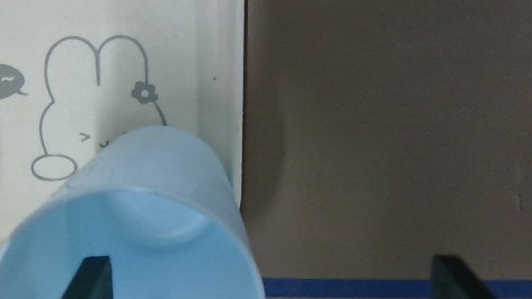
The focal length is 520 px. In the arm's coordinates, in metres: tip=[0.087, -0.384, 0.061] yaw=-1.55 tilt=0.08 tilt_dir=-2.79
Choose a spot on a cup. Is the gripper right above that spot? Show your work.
Cup: at (151, 205)
Spot straight below the gripper: (261, 179)
Offset right in the image ≈ -0.049 m
Offset up in the image ≈ -0.010 m
Image right, in the arm's axes = (cos(yaw), sin(yaw)) = (cos(-1.55), sin(-1.55)) = (0.021, -1.000)
Image up, in the arm's axes = (-sin(yaw), cos(yaw)) = (1.000, 0.021)
Move = offset right × image right + offset up × image up = -0.049 × (0.021, -1.000) + (-0.010) × (1.000, 0.021) = (-0.011, 0.049) m
Goal = tip + move = (0.087, -0.384) + (-0.011, 0.049) = (0.076, -0.335) m
Length of the move = √((-0.011)² + 0.049²) = 0.050 m
Lined up (within 0.02 m)? 0.050 ≥ 0.02, so no
